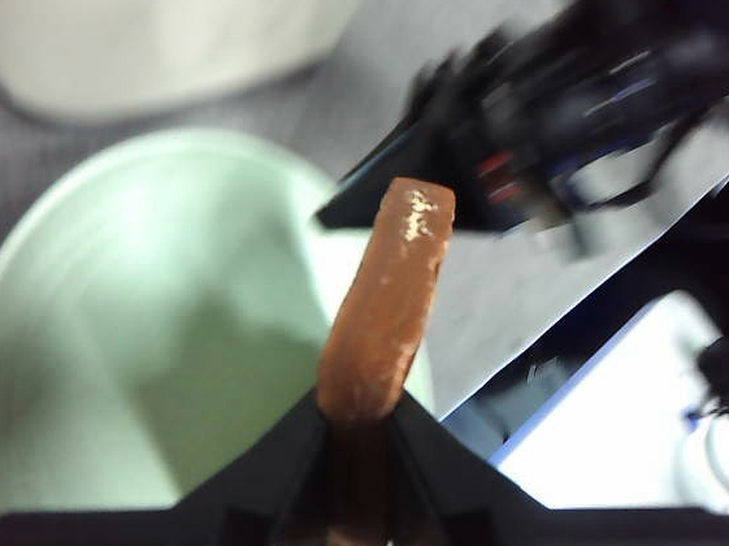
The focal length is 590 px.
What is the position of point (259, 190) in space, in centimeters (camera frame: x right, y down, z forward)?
(-5.3, -4.1, 29.3)

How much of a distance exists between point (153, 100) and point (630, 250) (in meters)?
0.436

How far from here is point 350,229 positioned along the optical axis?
24.8 cm

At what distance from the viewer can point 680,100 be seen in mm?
199

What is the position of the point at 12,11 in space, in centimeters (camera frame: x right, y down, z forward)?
(-15.9, -11.8, 26.4)

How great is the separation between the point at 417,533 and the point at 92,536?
0.167 ft

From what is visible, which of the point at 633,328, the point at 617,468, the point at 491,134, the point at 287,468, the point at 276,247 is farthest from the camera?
the point at 633,328

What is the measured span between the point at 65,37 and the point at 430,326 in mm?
272

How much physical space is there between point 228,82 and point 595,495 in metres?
0.377

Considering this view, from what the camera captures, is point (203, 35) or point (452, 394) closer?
point (203, 35)

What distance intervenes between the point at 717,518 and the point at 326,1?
1.186ft

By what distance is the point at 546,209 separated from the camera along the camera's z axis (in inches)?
9.10

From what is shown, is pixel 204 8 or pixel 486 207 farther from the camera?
pixel 204 8

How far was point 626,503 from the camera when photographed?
43.1 cm

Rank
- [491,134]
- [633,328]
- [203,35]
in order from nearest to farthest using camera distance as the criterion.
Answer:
1. [491,134]
2. [203,35]
3. [633,328]

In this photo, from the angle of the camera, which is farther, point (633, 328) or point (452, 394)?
point (633, 328)

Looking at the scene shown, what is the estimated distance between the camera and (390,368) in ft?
0.341

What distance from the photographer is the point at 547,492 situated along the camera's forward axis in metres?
0.405

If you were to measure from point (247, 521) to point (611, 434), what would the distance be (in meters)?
0.446

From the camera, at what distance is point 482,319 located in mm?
434

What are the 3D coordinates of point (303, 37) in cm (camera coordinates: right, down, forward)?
(-3.9, -15.2, 38.1)

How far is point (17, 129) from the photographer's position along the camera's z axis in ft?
1.090

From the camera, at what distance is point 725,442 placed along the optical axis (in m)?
0.494
